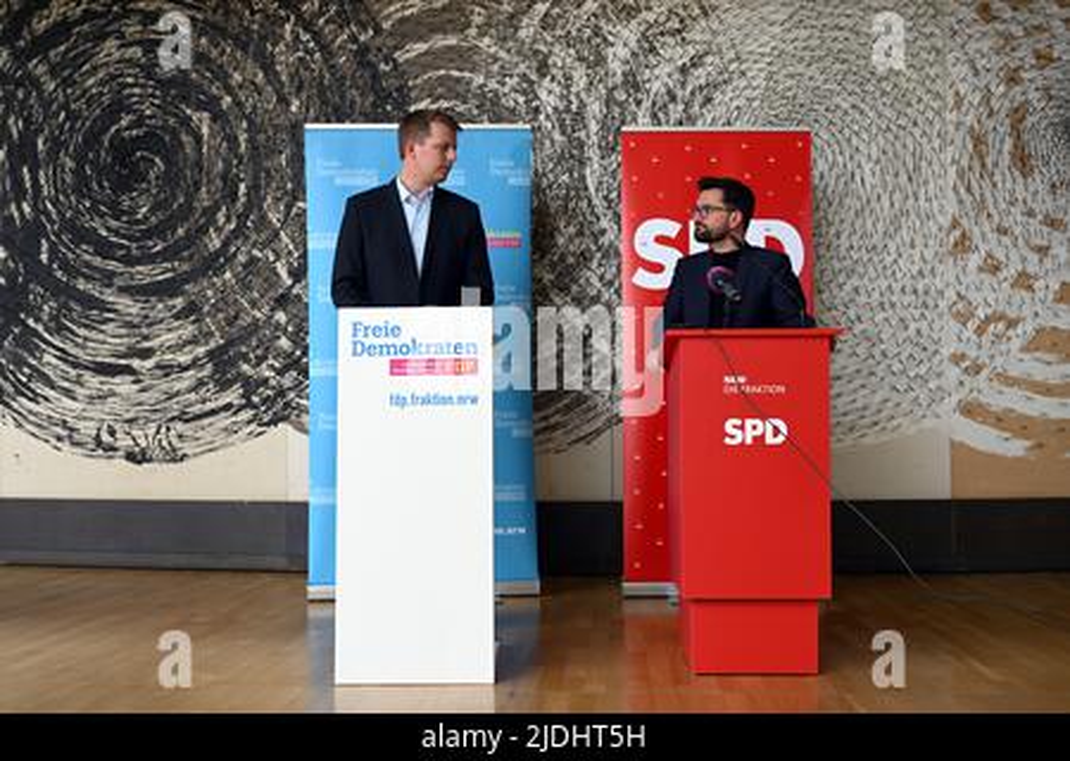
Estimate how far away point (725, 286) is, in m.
3.943
